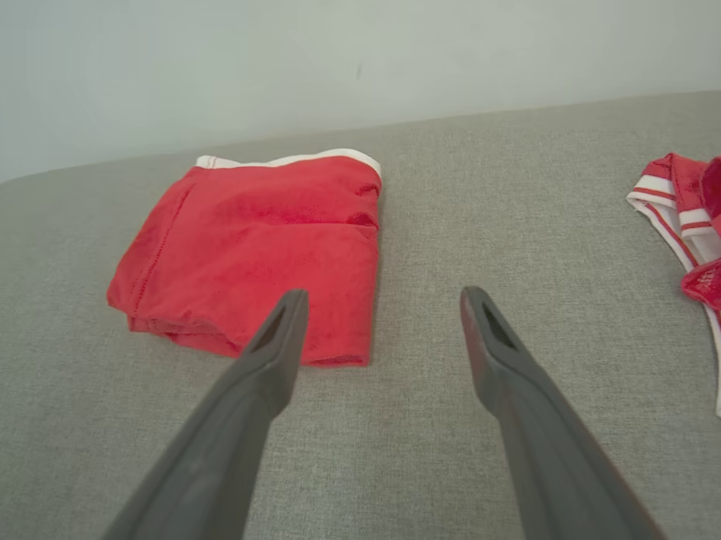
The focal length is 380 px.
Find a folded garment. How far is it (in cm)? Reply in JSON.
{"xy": [256, 245], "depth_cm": 23.6}
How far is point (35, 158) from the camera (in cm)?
64.7
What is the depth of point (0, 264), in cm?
34.4
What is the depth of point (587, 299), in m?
0.223
